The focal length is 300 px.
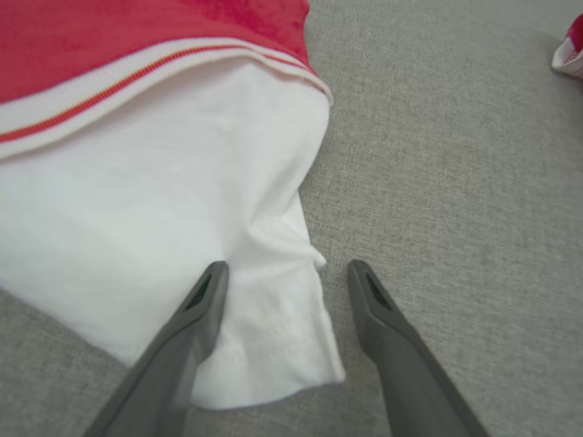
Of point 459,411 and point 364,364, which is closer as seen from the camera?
point 459,411

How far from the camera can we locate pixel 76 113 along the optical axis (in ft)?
0.32

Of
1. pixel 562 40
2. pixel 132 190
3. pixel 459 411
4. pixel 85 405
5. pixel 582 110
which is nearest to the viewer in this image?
pixel 459 411

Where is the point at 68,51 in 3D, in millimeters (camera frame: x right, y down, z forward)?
(-75, -56, 100)

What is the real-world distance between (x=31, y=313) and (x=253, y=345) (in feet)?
0.23

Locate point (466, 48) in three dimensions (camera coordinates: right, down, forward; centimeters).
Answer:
(9.9, -9.6, 17.7)

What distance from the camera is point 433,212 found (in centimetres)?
11.7

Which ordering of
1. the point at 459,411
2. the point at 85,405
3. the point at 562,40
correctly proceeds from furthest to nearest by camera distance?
the point at 562,40, the point at 85,405, the point at 459,411

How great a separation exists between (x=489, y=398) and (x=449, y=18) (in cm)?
21.1

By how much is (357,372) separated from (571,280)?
91mm

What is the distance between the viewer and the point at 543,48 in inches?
7.53

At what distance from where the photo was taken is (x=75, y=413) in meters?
0.08

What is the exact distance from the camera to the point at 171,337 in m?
0.07

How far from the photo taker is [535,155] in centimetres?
14.0

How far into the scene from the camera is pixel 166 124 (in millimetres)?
109

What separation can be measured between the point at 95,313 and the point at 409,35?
20.2 centimetres

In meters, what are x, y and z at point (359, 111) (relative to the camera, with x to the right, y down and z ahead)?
(0.030, -0.047, 0.139)

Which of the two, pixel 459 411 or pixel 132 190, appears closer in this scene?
pixel 459 411

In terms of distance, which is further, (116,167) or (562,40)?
(562,40)

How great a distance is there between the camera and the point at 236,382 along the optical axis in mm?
85

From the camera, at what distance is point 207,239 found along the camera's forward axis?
0.333 feet

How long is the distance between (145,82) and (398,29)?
0.15 metres
